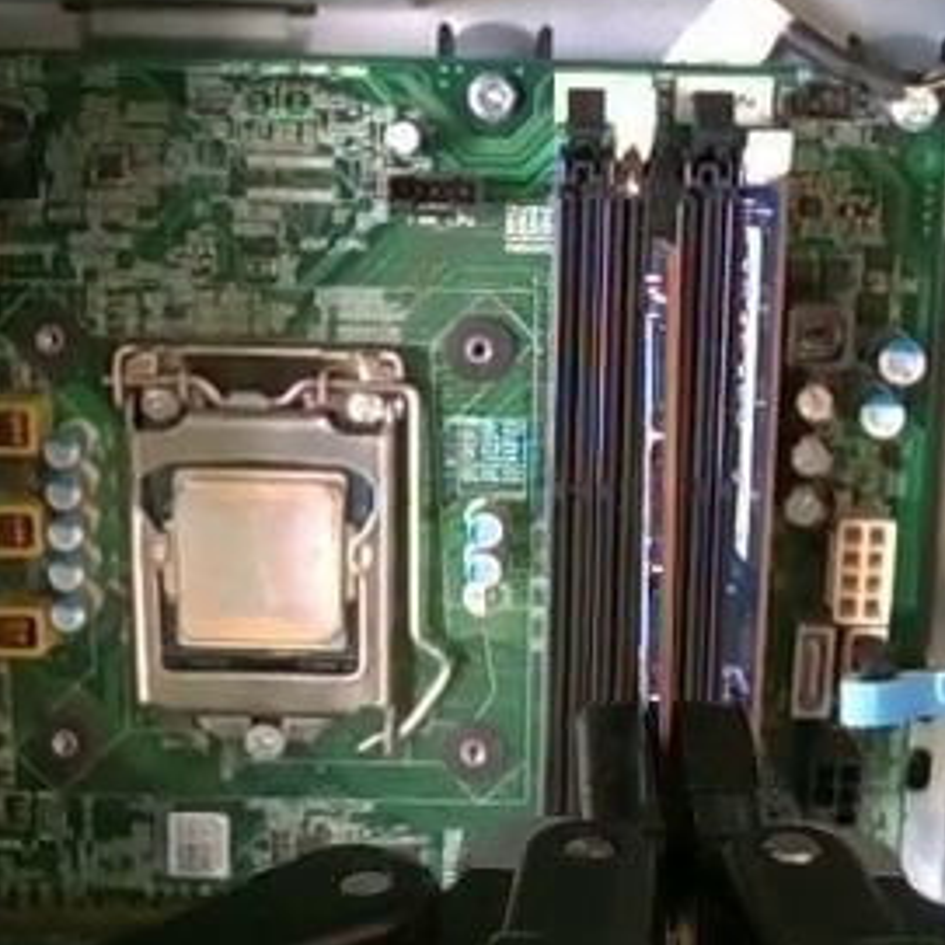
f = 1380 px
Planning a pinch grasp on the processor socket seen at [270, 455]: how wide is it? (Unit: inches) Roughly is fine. 2 inches
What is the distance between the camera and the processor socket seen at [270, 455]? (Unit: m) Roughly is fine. 0.24 meters
